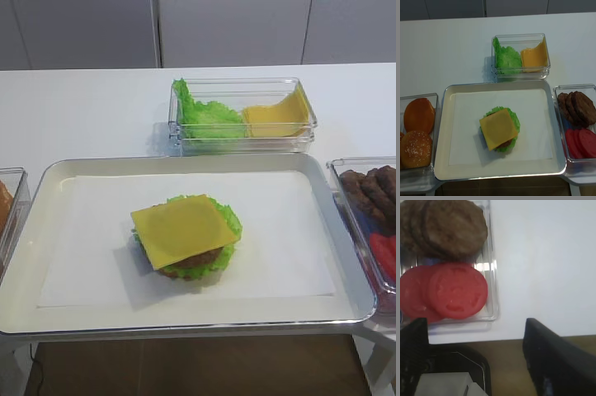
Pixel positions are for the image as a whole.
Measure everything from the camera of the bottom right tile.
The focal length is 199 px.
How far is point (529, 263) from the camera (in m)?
0.295
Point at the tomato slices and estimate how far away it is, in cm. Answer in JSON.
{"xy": [443, 292], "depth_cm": 25.8}
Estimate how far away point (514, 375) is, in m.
1.046
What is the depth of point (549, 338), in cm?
9.1
